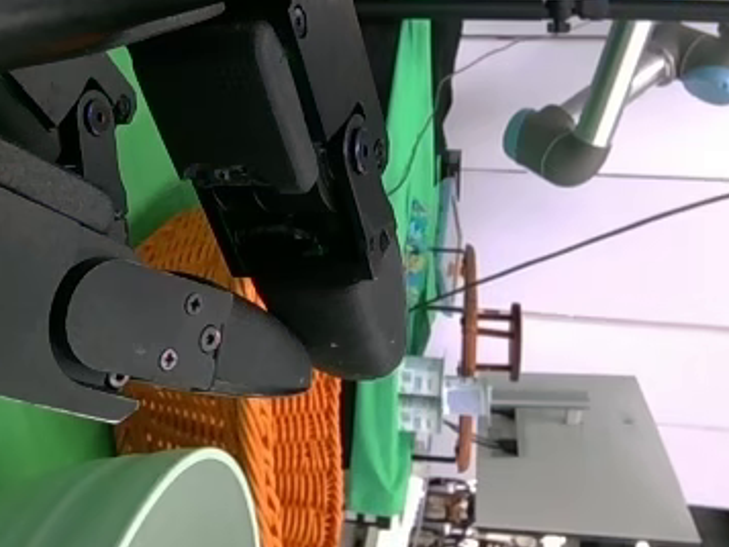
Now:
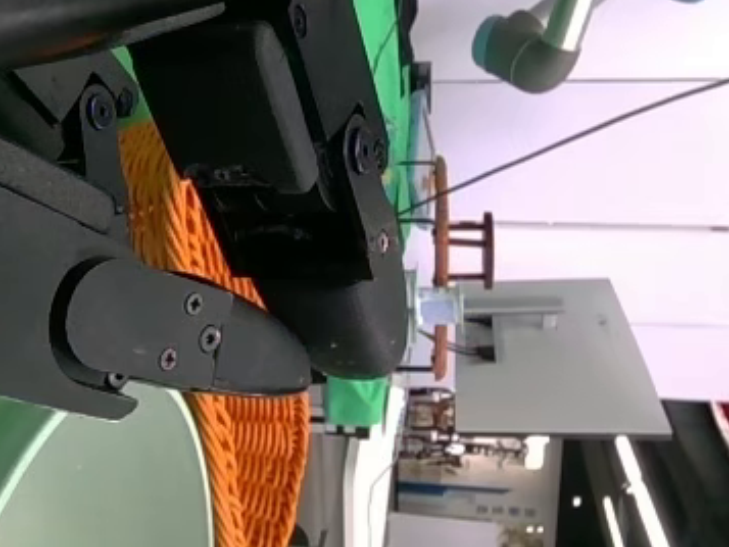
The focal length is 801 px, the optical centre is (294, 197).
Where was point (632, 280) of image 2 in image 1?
[658, 379]
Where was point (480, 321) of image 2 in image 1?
[503, 413]
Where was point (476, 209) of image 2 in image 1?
[505, 299]
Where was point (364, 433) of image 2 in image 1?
[384, 523]
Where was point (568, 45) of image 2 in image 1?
[599, 141]
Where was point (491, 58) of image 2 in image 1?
[522, 149]
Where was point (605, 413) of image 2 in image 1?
[628, 515]
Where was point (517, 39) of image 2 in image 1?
[549, 133]
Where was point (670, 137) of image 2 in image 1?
[699, 236]
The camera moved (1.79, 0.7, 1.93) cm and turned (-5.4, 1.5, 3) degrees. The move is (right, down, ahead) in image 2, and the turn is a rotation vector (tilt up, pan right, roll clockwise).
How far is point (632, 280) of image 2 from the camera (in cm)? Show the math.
In image 1: (658, 379)
Lens distortion: small
With the camera's turn undone = (658, 379) rotated by (5.4, -1.5, -3) degrees = (634, 281)
Parallax in x = 634 - 632 = 2 px, too small to triangulate
Depth by eye ≈ 229.5 cm
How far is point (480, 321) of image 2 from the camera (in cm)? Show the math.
In image 1: (503, 413)
Lens distortion: small
With the camera's turn undone = (503, 413) rotated by (5.4, -1.5, -3) degrees = (486, 322)
Parallax in x = 486 - 480 = 6 px, too small to triangulate
Depth by eye ≈ 170.8 cm
